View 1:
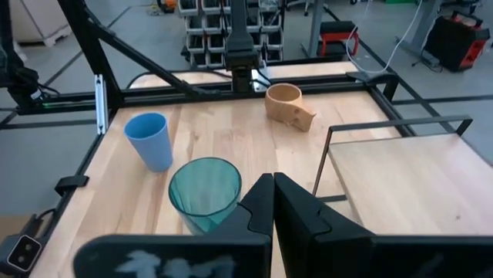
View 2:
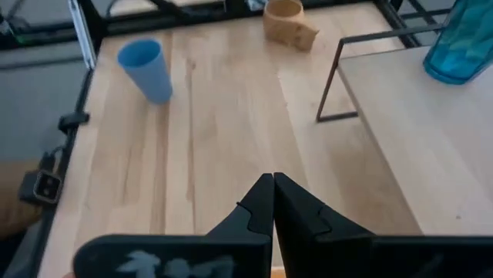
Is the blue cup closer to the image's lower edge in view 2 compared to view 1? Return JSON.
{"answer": "no"}

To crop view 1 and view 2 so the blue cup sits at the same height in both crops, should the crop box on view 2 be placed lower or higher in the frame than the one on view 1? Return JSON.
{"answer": "higher"}

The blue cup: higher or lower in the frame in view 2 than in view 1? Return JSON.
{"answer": "higher"}

